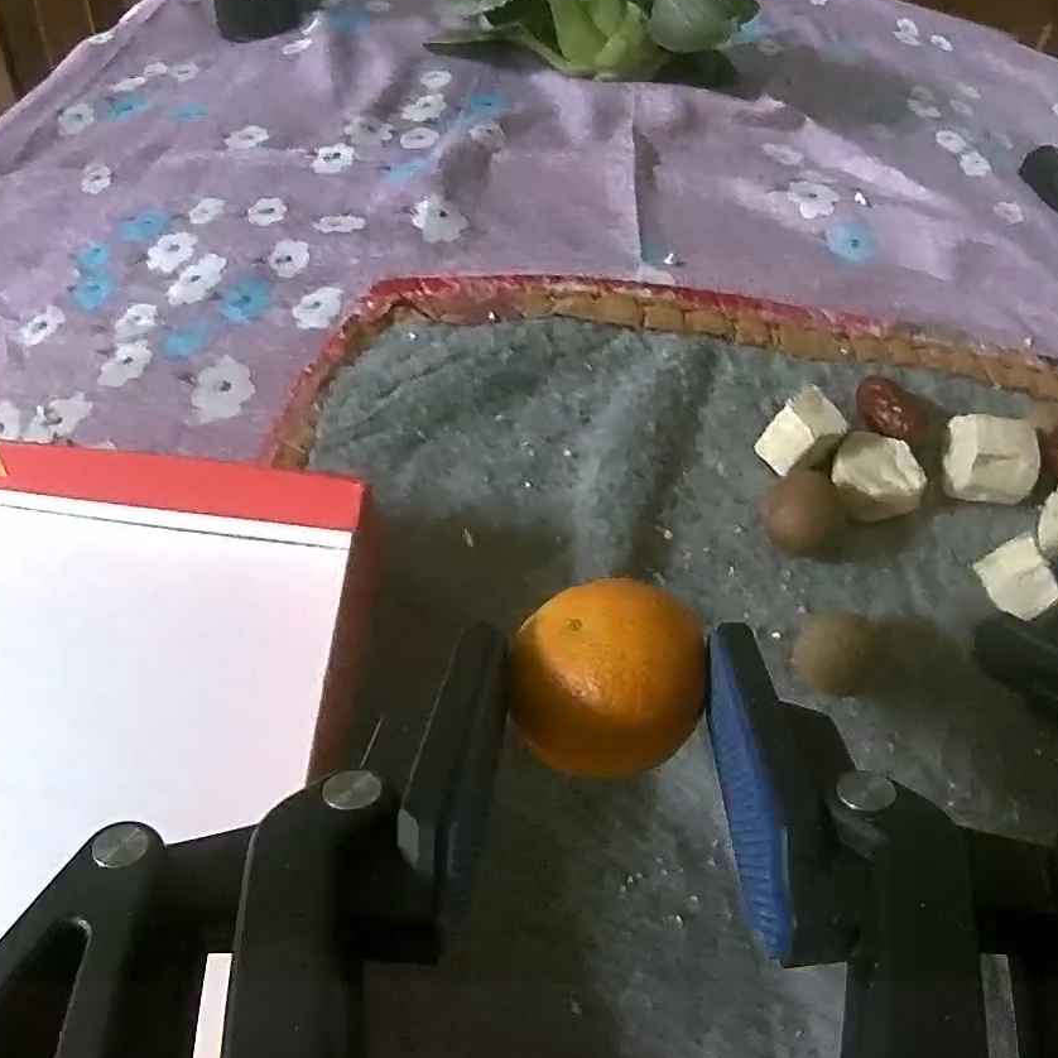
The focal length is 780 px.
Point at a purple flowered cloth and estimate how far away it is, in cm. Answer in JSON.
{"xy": [131, 267], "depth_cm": 26.6}
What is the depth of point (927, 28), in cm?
52.8
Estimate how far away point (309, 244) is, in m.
0.276
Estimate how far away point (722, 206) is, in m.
0.318
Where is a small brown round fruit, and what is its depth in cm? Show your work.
Pixel: (798, 511)
Edges: (772, 542), (832, 483)
Size in the image = sqrt((832 - 772)^2 + (542 - 483)^2) = 84 px
Actual size ≈ 2.3 cm
Depth = focal length * actual size / size in the image = 780 * 2.3 / 84 = 21.4 cm
